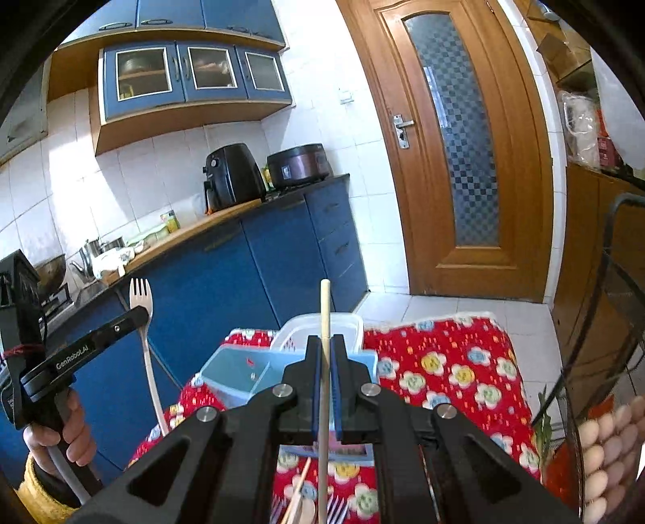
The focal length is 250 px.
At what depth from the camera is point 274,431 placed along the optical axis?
0.207 ft

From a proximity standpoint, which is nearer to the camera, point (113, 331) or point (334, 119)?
point (113, 331)

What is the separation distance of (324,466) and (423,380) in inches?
10.64

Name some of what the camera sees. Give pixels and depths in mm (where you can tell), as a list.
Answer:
- black wire rack (605, 323)
- red floral tablecloth (452, 363): 323 mm
- wooden chopstick (325, 310)
- wooden door (460, 141): 912 mm
- clear plastic container (347, 323)
- light blue divided organizer (238, 371): 289 mm

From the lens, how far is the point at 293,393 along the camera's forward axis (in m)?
0.077

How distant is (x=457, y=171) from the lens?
0.999 m

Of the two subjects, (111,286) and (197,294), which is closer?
(111,286)

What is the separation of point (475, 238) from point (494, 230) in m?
0.122

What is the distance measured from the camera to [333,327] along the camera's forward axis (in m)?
0.391

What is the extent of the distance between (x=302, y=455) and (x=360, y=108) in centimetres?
142.5

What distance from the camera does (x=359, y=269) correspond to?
1.550 metres

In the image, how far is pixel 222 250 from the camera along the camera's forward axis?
0.747 m

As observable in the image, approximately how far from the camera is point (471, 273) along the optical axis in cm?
120.0

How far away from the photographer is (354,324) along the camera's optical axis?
37.2 cm

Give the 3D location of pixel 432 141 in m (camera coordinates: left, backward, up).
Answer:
(-0.529, -0.981, 0.673)

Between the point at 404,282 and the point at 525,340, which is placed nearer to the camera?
the point at 525,340

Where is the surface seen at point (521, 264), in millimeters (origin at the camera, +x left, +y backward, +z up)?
(-1056, -1007, 83)

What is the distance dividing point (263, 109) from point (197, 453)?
158.3 centimetres
